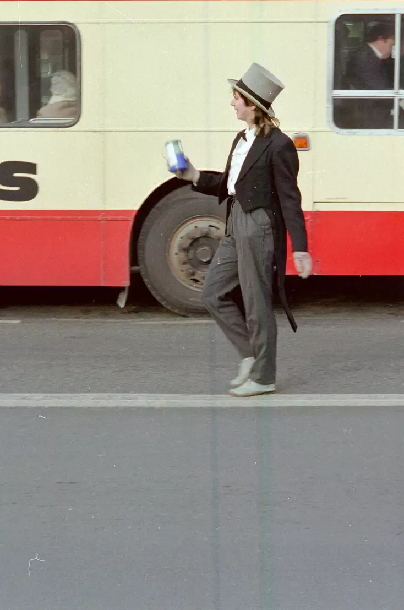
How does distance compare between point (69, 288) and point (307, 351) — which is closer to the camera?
point (307, 351)

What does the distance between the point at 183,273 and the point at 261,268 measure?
95.7 inches

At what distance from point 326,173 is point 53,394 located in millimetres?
3054

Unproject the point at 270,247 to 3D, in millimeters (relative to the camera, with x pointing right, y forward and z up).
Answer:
(381, 6159, 320)

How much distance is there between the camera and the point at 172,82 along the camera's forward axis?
27.0 ft

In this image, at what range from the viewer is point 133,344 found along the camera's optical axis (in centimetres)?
765

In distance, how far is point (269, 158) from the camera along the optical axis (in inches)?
236

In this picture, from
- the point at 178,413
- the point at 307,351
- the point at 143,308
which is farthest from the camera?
the point at 143,308

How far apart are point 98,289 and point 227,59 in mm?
2713

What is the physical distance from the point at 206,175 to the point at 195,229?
7.22ft

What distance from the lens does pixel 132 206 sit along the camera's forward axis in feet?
27.6

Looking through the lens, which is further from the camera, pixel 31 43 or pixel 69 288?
pixel 69 288

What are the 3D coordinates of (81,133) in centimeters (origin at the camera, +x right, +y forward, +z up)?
(-91, 834, 130)

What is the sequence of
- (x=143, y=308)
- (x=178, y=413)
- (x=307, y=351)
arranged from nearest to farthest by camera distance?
(x=178, y=413)
(x=307, y=351)
(x=143, y=308)

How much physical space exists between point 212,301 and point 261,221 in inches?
22.2

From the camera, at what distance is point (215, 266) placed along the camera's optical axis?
635 cm

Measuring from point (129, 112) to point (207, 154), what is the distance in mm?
674

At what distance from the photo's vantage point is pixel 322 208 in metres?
8.33

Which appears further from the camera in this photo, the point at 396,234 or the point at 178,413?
the point at 396,234

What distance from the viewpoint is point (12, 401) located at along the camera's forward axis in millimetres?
6186

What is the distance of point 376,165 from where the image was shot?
8.29 meters

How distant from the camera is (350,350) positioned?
741 centimetres

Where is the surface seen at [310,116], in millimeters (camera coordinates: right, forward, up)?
(813, 8300, 1417)
